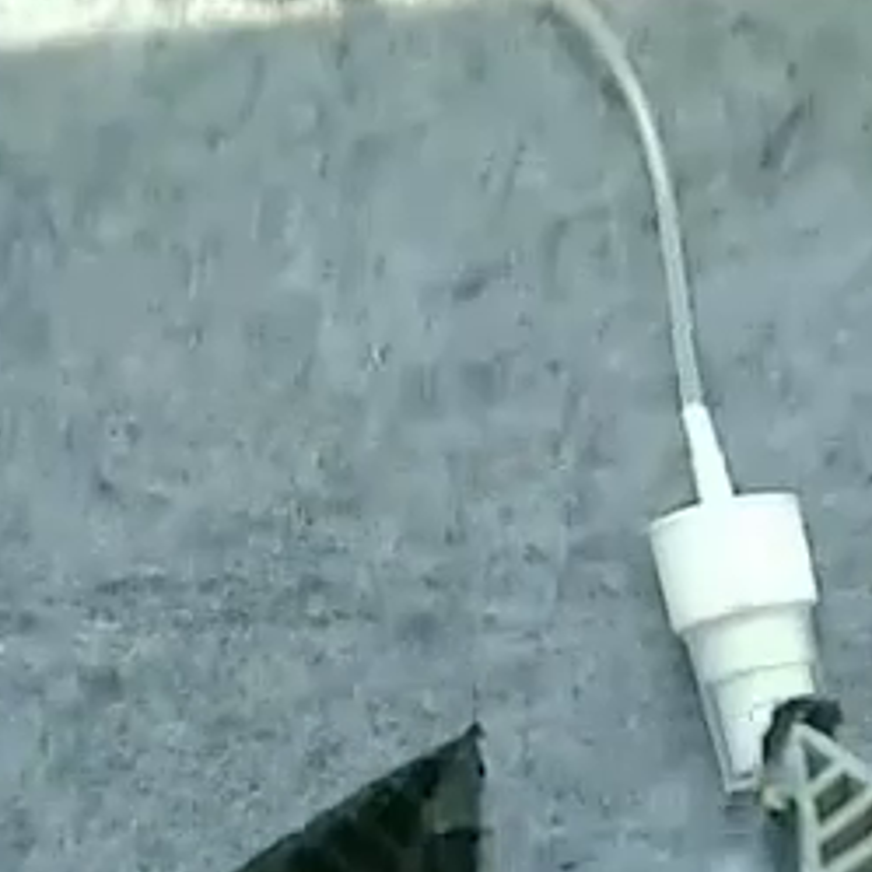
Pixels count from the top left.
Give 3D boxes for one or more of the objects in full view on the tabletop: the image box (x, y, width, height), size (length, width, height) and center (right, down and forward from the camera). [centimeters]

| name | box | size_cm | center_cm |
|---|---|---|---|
| white spray pump nozzle | [651, 490, 168, 301] | [3.8, 2.1, 2.0] | [4.5, 3.0, 22.3] |

